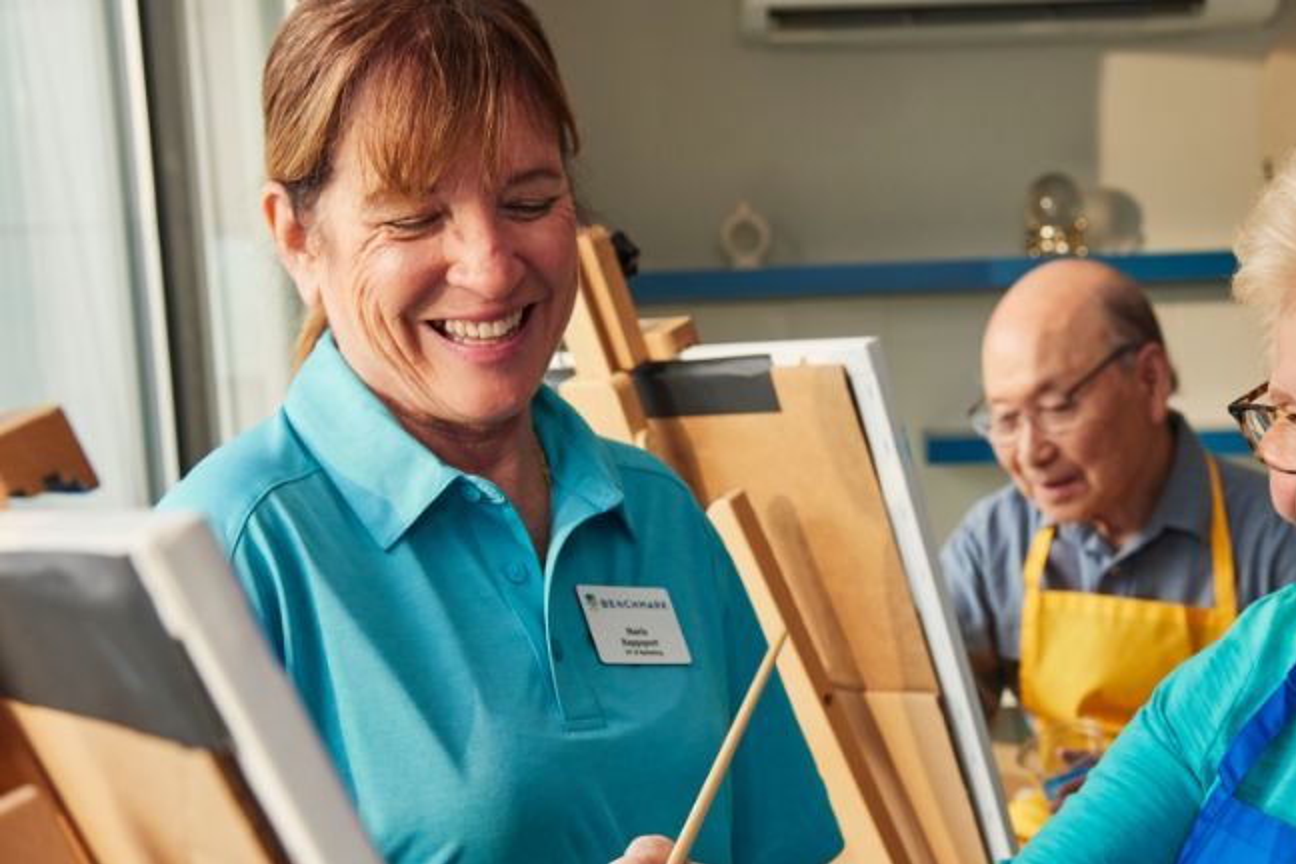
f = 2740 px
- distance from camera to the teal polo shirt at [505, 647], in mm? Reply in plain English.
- The distance between the lens and the teal polo shirt at [505, 647] is 1770 mm.
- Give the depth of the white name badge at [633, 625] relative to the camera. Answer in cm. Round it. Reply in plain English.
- From the viewpoint of this photo, the white name badge at [633, 625] is 184 cm away.
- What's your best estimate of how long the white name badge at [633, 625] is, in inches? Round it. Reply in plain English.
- The span of the white name badge at [633, 625] along its longest direction is 4 in.
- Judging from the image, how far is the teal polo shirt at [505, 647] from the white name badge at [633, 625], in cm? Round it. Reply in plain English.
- In the real scene, the teal polo shirt at [505, 647] and the white name badge at [633, 625] are separated by 10 cm, point to point.
